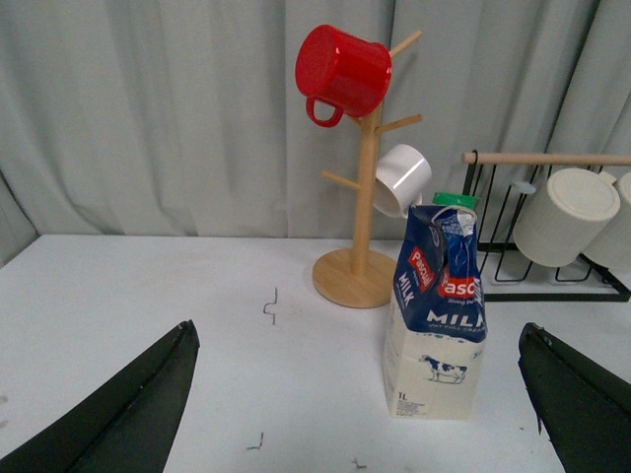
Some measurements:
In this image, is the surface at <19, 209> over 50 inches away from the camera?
No
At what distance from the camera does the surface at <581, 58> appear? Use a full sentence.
From where the picture was taken, the surface at <581, 58> is about 18.8 inches away.
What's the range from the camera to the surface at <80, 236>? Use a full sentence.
The surface at <80, 236> has a depth from the camera of 25.0 inches.
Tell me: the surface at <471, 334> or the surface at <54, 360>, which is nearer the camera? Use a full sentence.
Of the surface at <54, 360> and the surface at <471, 334>, the one nearer the lens is the surface at <471, 334>.
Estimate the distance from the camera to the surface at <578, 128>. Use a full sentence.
Seen from the camera, the surface at <578, 128> lies at a depth of 20.4 inches.
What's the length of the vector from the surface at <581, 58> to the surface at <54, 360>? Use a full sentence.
A straight line from the surface at <581, 58> to the surface at <54, 360> would be 27.5 inches long.
